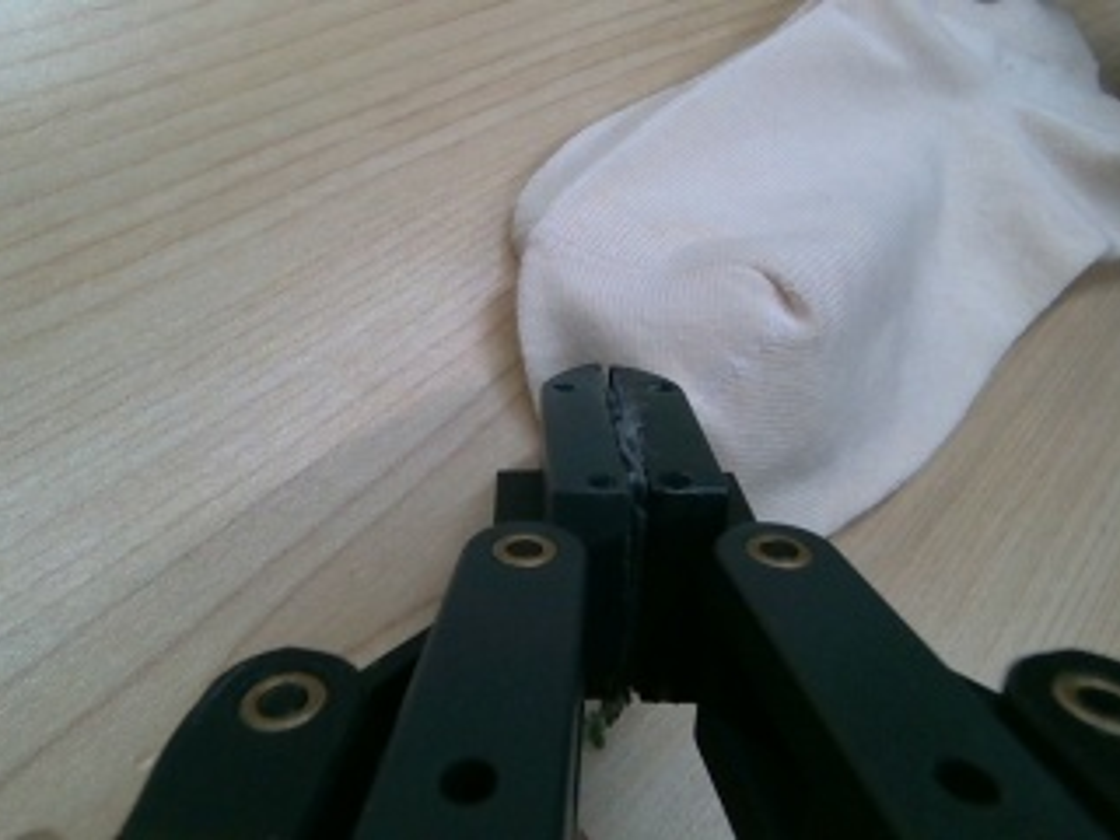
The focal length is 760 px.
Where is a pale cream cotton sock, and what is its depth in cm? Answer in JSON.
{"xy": [803, 236], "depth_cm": 11.0}
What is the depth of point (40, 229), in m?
0.099
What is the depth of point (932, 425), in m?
0.137
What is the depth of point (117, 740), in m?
0.081
